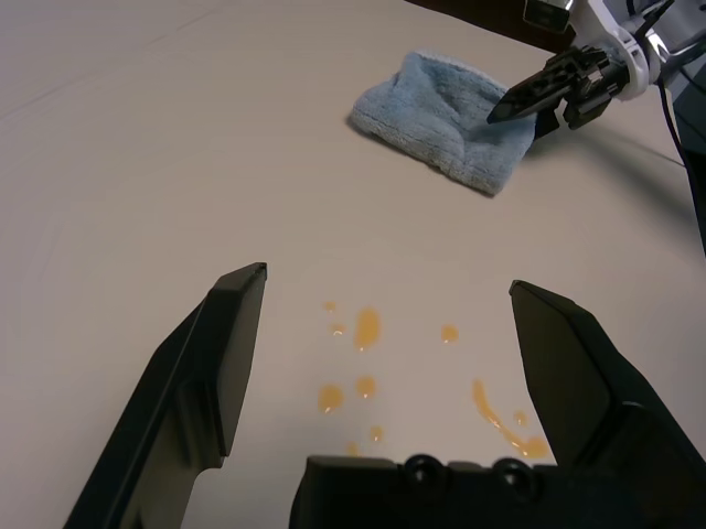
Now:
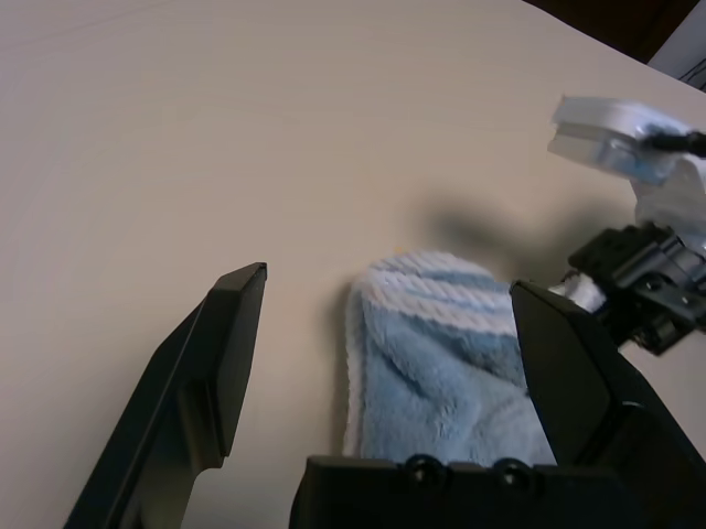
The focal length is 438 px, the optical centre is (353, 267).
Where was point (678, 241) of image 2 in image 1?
moved
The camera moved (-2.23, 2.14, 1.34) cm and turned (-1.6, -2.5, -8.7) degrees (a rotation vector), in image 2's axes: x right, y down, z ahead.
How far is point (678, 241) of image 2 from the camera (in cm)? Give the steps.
Match in image 1: it moved, so can't triangulate
Depth ~ 21.6 cm
